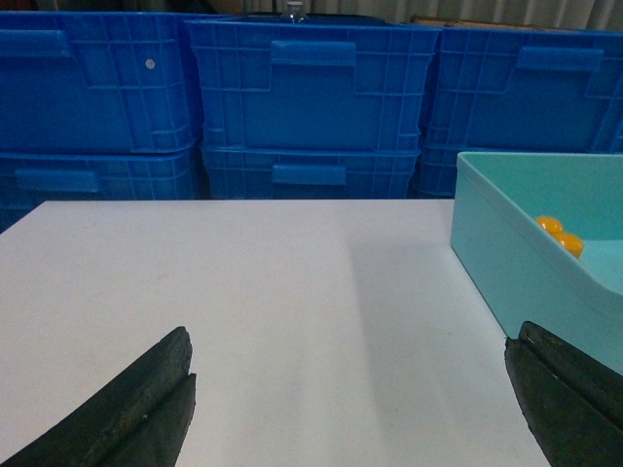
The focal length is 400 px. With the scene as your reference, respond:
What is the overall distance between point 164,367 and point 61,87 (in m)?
0.503

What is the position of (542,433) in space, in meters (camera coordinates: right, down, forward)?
(0.050, 0.043, 0.089)

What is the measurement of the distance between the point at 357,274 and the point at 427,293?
0.067 m

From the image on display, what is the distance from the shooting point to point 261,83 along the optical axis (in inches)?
19.53

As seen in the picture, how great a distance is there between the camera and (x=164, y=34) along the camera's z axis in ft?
1.444

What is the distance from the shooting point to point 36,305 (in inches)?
13.16

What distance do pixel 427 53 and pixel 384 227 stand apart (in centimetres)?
22.5

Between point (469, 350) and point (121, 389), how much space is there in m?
0.275

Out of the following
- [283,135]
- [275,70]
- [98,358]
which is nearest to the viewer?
[98,358]

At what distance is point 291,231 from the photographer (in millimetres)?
453

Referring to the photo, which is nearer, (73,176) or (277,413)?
(277,413)

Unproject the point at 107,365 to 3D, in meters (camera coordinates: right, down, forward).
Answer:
(-0.152, 0.087, 0.281)

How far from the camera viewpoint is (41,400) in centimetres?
25.5

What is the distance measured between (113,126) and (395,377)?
17.24 inches

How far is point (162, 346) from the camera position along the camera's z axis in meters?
0.089

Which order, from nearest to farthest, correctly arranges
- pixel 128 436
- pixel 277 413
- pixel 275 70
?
pixel 128 436
pixel 277 413
pixel 275 70

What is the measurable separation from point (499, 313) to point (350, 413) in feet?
0.509

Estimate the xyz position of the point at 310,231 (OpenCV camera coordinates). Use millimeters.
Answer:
(-12, -14, 454)

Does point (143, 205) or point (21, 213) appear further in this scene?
point (21, 213)

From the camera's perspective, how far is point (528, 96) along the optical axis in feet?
1.771

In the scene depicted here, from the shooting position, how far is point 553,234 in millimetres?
338

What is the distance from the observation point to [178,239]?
433mm

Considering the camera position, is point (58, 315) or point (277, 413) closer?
point (277, 413)
